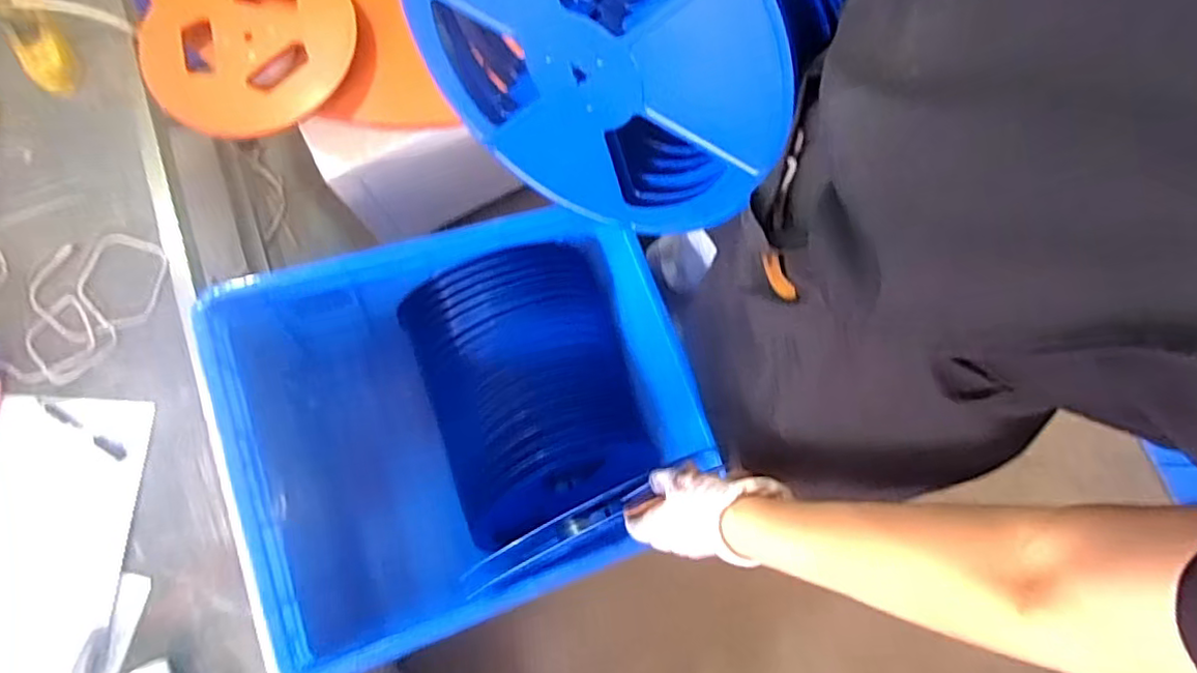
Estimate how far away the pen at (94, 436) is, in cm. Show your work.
Edges: (38, 397), (126, 457)
Physical size parallel to the image plane ≈ 13.4 cm
Apparent size = √((126 − 38)² + (457 − 397)²) = 107 px
Focal length ≈ 630 px
Distance from the camera = focal length × physical size / apparent size = 630 × 13.4 / 107 = 78.9 cm
